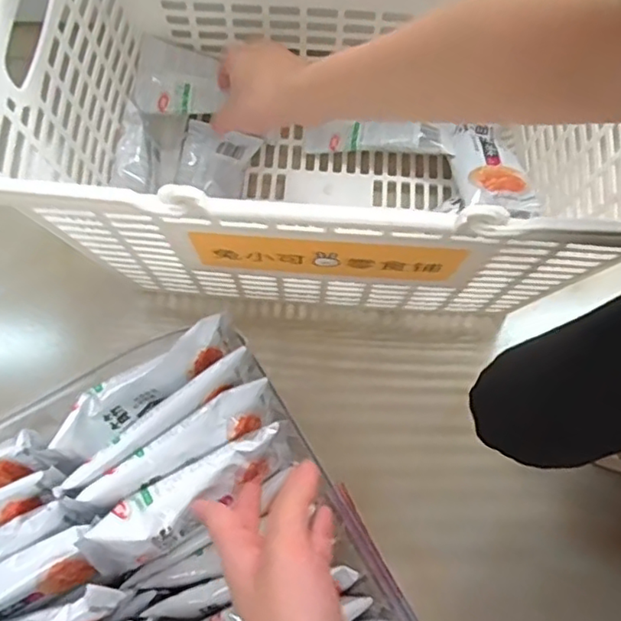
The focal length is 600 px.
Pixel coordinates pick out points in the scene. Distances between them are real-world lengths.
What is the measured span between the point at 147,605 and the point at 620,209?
16.06 inches

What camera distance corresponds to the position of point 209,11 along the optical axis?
1.770 ft

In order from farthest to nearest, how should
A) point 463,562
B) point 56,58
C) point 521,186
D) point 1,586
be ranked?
point 521,186
point 463,562
point 56,58
point 1,586

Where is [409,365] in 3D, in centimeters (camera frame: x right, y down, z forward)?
(8.7, 4.8, 53.1)

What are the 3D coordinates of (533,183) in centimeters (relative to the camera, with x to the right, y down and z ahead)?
(20.1, -11.5, 54.2)

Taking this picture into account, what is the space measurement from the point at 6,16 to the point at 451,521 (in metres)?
0.484

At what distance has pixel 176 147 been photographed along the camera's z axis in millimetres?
589

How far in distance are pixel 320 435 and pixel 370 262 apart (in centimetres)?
17.6

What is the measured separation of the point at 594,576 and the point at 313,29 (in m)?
0.521

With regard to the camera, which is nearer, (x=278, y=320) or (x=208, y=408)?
(x=208, y=408)

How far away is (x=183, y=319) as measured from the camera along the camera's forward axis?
0.536 metres

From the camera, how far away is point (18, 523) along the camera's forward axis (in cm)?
35.4

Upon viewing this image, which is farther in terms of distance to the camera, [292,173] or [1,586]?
[292,173]

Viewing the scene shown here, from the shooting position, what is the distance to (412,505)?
494 mm

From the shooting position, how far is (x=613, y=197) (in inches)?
16.33

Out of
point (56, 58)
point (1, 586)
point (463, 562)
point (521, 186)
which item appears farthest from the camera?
point (521, 186)

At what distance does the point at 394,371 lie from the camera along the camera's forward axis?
1.738 feet

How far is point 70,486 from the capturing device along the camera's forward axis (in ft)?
1.142

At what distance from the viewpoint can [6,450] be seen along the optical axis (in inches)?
14.21

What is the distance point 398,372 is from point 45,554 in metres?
0.306

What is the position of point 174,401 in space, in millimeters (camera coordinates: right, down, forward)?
(-84, 57, 372)

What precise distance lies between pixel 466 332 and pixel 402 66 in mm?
258

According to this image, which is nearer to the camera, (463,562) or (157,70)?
(463,562)
